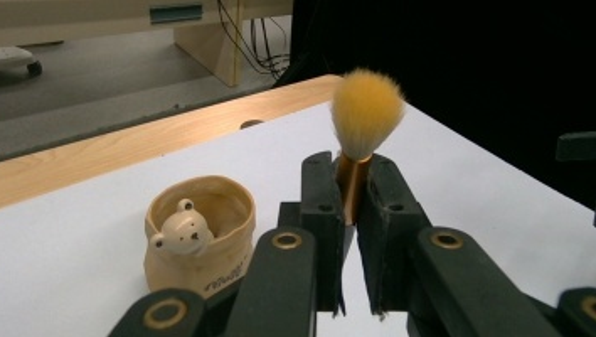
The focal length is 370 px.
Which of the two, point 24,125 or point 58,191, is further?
point 24,125

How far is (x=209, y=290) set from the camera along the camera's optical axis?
271mm

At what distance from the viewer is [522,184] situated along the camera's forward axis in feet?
1.579

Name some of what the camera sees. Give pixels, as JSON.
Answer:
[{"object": "brush", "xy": [366, 113]}]

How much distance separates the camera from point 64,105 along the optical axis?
4.807 ft

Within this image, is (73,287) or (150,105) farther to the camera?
(150,105)

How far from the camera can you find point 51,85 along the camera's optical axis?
1555mm

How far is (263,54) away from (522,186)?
5.388 feet

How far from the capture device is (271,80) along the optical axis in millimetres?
1885

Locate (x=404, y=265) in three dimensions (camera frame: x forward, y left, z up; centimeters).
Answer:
(7.9, -2.3, -2.1)

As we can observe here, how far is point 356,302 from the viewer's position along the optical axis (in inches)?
12.40

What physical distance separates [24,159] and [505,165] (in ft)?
1.990

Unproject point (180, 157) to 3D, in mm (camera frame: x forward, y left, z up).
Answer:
(423, 134, 13)

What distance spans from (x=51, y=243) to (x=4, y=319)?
6.6 cm

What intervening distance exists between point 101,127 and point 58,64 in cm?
55.6

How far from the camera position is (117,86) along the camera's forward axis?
63.71 inches

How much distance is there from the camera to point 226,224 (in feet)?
1.019

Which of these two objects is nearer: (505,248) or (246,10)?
(505,248)
